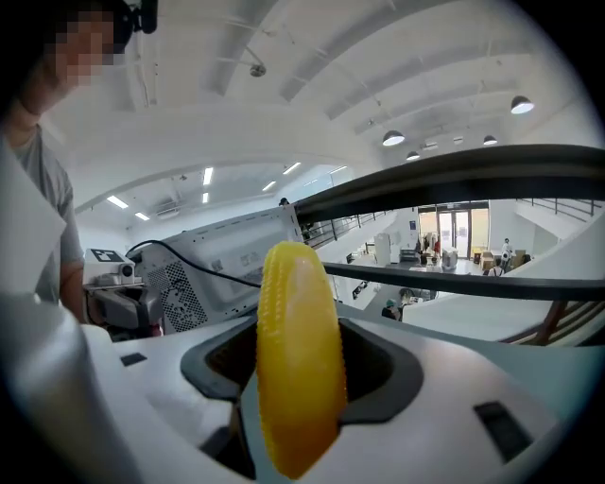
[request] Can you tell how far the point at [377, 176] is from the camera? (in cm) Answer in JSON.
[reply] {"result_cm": 21.8}
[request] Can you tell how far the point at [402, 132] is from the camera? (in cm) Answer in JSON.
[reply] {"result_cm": 382.3}
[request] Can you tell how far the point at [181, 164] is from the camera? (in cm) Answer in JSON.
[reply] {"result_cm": 148.6}
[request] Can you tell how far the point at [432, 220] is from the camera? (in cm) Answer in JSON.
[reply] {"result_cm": 513.0}
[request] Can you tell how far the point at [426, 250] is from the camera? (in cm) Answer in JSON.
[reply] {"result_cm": 527.4}
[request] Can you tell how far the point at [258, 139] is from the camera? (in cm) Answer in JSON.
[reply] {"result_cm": 213.1}
